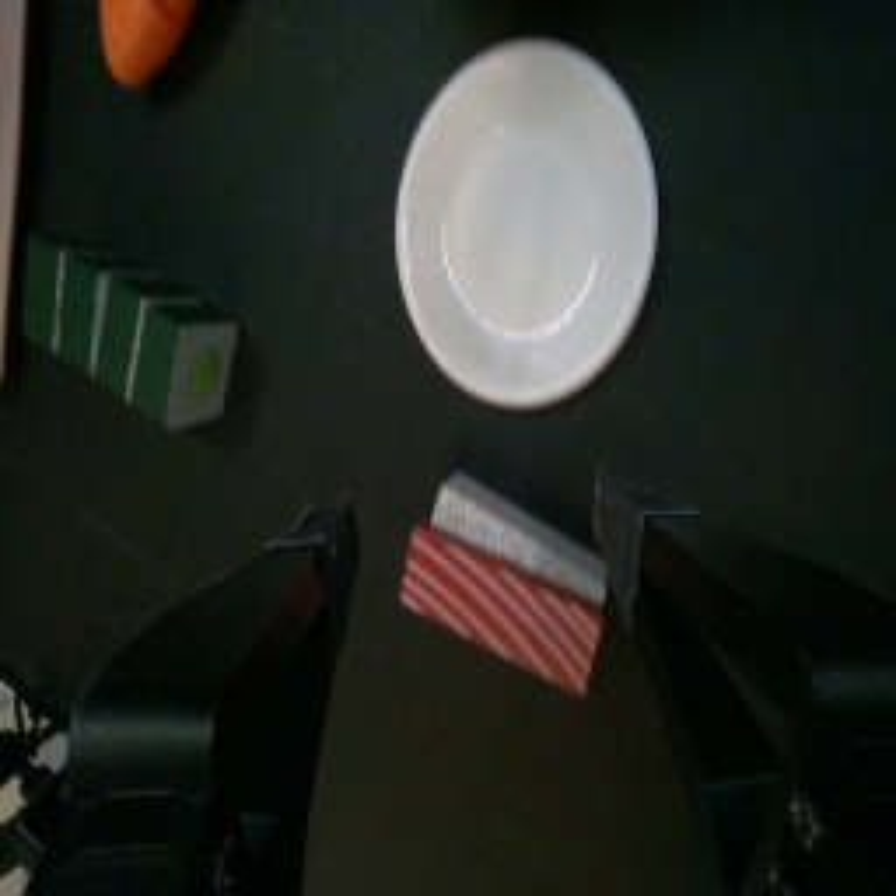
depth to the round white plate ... 19.9 cm
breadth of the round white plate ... 9.4 cm
